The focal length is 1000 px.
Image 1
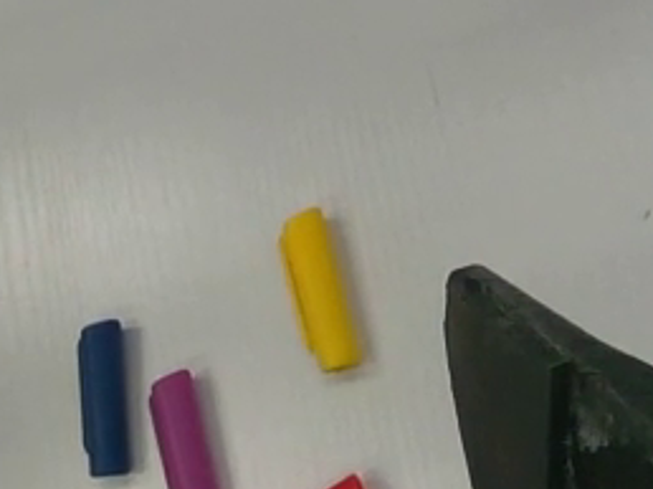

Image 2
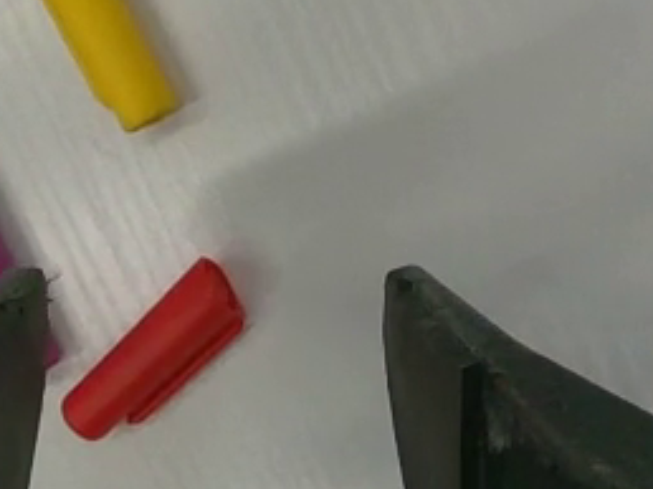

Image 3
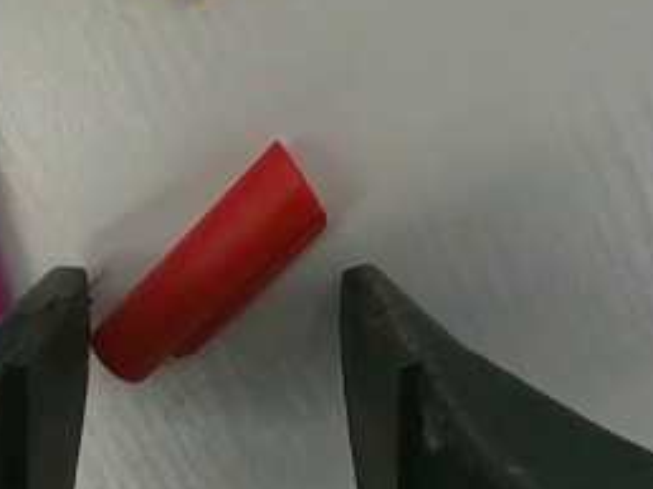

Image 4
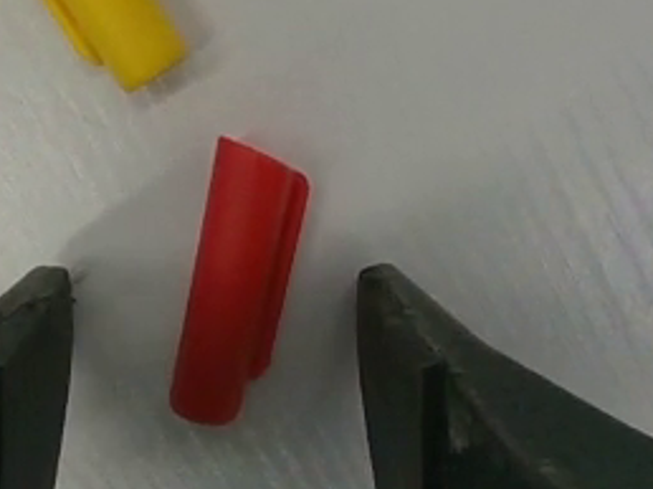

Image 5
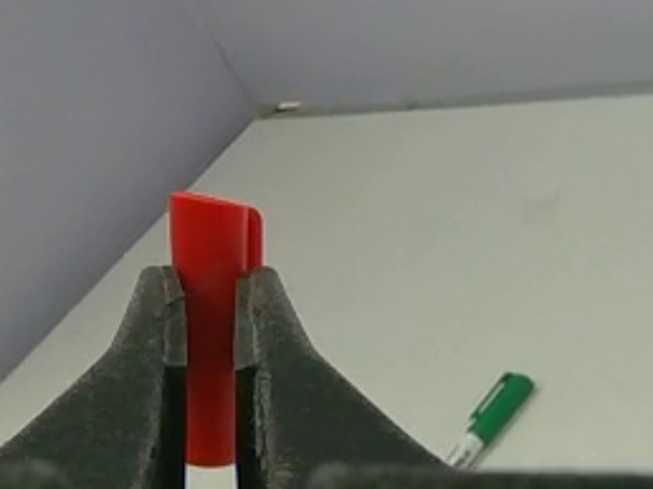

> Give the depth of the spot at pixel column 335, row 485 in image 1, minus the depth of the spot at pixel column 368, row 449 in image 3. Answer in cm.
11.6
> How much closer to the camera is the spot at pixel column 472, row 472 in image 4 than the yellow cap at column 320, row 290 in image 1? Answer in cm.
17.1
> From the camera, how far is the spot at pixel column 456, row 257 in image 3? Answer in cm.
15.2
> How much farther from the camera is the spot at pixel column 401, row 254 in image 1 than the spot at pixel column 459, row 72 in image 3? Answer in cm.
12.0
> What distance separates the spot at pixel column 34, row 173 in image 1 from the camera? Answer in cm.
29.4
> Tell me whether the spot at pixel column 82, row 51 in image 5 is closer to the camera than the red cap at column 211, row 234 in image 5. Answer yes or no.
no
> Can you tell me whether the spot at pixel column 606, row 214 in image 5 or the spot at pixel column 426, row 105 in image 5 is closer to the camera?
spot at pixel column 606, row 214 in image 5
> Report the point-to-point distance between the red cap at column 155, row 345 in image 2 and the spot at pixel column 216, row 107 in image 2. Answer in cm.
4.4
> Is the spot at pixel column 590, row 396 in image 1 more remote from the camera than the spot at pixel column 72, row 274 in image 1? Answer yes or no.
no
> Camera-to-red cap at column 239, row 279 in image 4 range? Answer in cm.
14.4
